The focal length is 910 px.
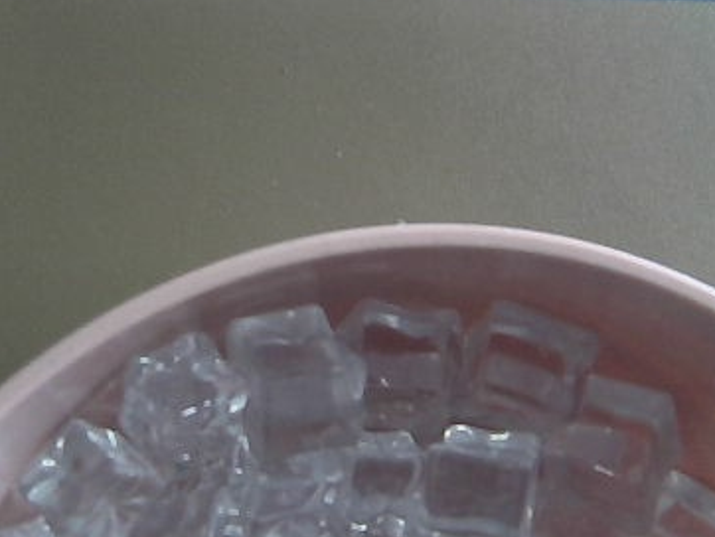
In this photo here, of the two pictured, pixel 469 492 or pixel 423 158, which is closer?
pixel 469 492

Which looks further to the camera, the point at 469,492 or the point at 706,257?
the point at 706,257

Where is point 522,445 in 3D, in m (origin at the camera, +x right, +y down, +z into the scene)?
(0.034, 0.036, 0.193)

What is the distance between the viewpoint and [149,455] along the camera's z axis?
0.179 meters

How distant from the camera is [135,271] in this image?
0.762 ft

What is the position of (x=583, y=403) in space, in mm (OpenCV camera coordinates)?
(47, 28, 196)

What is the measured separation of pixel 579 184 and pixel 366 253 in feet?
0.396

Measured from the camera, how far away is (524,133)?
0.798ft

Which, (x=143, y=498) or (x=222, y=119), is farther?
(x=222, y=119)

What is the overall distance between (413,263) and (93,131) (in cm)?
11.0

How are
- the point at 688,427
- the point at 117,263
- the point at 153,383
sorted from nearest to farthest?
1. the point at 153,383
2. the point at 688,427
3. the point at 117,263

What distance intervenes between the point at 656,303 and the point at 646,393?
4.7 cm

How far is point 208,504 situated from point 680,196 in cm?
14.9

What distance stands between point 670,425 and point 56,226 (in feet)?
0.500

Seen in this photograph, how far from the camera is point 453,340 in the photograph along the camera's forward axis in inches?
7.53

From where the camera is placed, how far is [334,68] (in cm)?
23.6

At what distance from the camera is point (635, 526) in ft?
0.654

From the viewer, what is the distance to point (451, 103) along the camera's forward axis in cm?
24.0

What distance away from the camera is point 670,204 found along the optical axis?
249mm

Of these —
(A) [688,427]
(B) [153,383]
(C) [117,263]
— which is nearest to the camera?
(B) [153,383]

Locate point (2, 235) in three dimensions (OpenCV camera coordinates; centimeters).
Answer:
(-9.0, -0.8, 22.8)

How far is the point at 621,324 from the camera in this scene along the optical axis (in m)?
0.175

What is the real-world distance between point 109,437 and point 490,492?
7.8cm
